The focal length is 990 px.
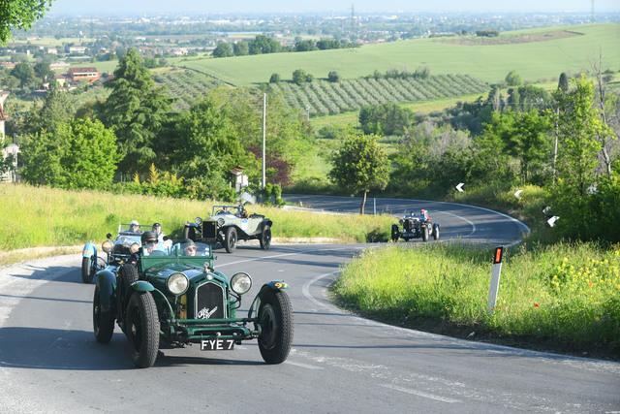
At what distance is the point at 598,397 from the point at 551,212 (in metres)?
21.9

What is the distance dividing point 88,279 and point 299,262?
28.3 feet

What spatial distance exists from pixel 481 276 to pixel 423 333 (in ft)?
9.30

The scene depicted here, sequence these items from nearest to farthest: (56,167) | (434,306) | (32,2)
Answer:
(434,306) → (32,2) → (56,167)

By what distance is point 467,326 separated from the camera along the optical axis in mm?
14281

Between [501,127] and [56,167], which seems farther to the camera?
[501,127]

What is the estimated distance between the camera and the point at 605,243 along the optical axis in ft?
79.1

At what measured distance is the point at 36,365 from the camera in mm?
11820

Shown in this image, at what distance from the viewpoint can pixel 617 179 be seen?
81.8 ft

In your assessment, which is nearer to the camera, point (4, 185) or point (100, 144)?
point (4, 185)

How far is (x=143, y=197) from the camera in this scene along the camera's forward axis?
40781 mm

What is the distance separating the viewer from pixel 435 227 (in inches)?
1801

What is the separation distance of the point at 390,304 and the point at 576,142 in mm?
15847

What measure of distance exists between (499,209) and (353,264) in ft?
152

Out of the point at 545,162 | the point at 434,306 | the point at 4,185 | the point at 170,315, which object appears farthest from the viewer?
the point at 545,162

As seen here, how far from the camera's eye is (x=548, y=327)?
13.1 m

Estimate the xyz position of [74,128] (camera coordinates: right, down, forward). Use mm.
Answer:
(-14872, -4947, 62406)

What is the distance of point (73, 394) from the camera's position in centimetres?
1022

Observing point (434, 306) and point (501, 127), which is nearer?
point (434, 306)

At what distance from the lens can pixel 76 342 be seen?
44.3 feet

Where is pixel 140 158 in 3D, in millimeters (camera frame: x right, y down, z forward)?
(-12254, -3511, 71750)

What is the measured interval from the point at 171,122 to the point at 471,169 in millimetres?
23530

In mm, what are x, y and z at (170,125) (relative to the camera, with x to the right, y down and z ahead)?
(-10401, -6089, 74062)
